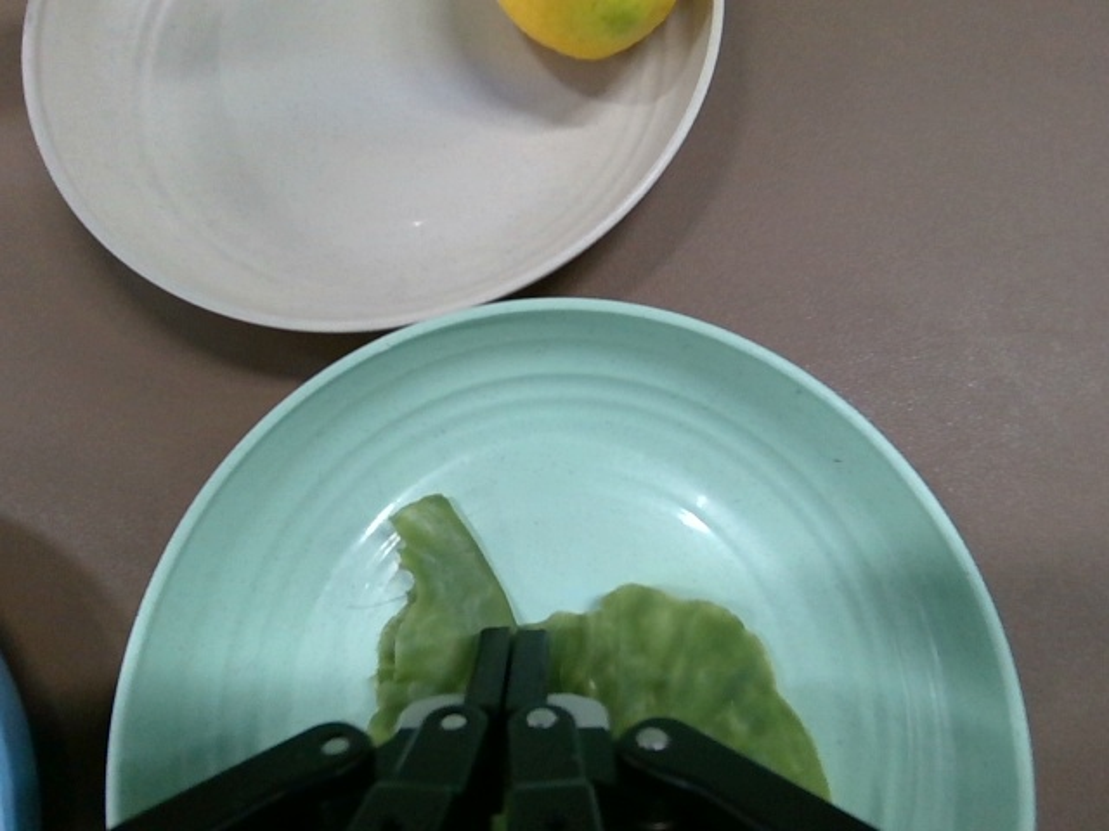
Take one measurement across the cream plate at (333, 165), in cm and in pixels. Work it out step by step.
Physical size ≈ 16.5 cm
Edges: (47, 165), (666, 165)
Size in the image = 666 - 47 = 619 px
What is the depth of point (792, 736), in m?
0.151
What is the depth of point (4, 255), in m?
0.204
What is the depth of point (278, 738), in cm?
15.7
